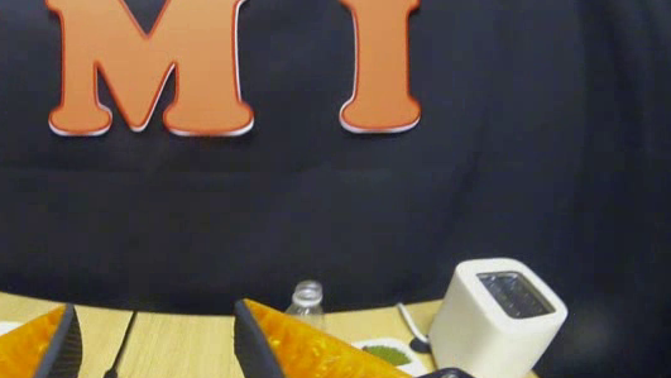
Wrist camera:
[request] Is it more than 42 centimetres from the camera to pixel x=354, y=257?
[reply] yep
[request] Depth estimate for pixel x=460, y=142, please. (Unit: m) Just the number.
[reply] 0.77
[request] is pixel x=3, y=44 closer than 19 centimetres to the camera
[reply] nope
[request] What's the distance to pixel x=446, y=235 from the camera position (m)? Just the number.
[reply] 0.82
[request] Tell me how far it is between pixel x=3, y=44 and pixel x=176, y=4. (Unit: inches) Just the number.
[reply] 12
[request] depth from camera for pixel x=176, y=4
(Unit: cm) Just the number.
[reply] 54
